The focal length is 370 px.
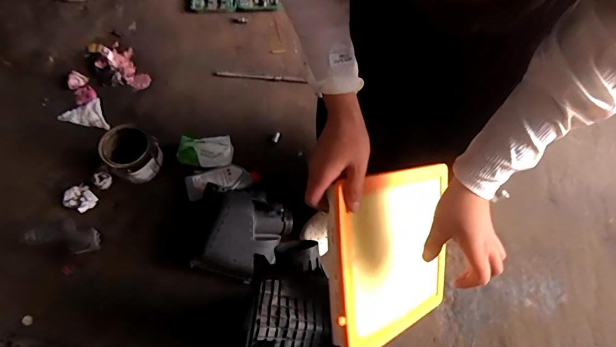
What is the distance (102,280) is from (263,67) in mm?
935

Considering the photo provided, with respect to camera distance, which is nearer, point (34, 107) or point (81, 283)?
point (81, 283)

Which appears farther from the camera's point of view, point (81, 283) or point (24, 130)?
point (24, 130)

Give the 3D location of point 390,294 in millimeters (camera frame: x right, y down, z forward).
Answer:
(123, 179, 549)

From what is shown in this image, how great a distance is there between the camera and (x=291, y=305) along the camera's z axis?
783mm

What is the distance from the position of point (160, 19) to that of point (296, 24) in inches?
52.03

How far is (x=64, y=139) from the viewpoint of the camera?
1349 mm

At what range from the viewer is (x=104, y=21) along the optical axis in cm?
155.5

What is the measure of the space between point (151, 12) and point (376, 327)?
1533 millimetres

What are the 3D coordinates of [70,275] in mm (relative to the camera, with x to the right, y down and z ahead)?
(-746, 321, 1166)

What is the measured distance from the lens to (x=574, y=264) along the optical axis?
1.22 m

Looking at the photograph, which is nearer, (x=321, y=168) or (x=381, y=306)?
(x=321, y=168)

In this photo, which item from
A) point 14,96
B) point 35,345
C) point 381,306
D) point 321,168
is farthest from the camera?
point 14,96

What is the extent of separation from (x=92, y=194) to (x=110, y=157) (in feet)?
0.50

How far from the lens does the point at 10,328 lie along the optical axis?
3.592 ft

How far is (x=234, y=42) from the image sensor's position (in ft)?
4.91

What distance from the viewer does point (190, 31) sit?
59.58 inches

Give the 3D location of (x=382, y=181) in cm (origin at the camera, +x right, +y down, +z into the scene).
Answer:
(10.2, 1.2, 50.8)

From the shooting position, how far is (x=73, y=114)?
1.36 meters

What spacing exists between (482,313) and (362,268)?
0.89m

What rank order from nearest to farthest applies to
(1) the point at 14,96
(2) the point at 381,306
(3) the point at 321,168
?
(3) the point at 321,168, (2) the point at 381,306, (1) the point at 14,96

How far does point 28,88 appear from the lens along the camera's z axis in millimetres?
1377

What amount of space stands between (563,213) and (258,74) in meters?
1.22
